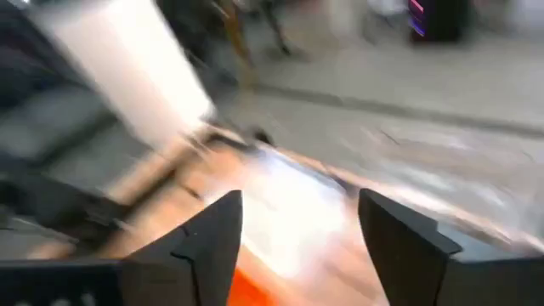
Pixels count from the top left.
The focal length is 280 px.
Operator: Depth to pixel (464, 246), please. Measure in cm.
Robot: 6.3 centimetres
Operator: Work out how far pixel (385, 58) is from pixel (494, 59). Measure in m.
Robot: 0.906 metres
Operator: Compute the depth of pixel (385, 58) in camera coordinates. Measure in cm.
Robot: 279.4 centimetres
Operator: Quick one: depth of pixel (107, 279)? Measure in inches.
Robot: 1.4 inches
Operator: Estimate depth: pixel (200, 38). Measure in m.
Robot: 2.272 metres
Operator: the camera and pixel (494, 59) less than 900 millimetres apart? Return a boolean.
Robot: false
